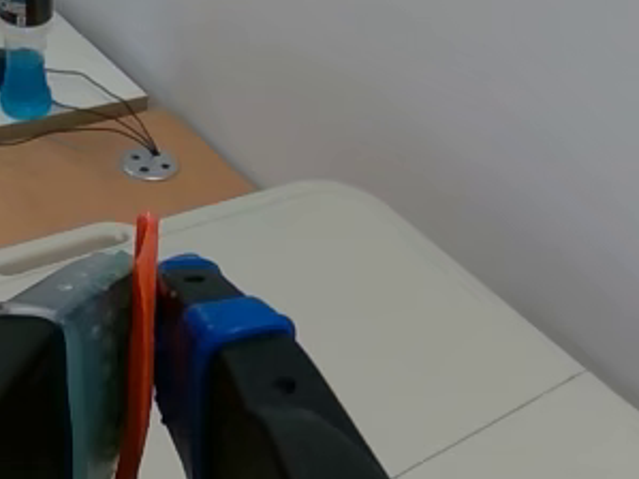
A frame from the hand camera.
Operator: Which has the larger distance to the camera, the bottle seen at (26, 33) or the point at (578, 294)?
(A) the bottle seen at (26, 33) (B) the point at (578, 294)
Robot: (A)
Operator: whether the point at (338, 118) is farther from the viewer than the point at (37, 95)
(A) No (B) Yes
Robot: (A)
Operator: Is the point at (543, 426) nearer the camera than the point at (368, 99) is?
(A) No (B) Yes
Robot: (B)
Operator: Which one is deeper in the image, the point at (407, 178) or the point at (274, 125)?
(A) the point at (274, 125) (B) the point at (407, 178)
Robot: (A)
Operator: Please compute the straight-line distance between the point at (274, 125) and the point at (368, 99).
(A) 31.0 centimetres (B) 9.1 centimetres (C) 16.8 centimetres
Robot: (C)
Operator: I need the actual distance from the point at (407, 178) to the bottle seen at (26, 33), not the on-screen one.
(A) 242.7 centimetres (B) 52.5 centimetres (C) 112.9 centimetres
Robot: (B)
